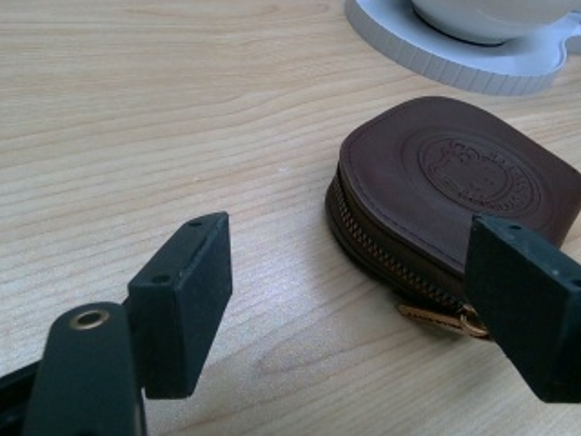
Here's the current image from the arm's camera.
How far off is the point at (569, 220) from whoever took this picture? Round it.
15 centimeters
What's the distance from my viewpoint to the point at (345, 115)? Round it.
21 centimeters
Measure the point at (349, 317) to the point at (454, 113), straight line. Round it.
11 centimeters
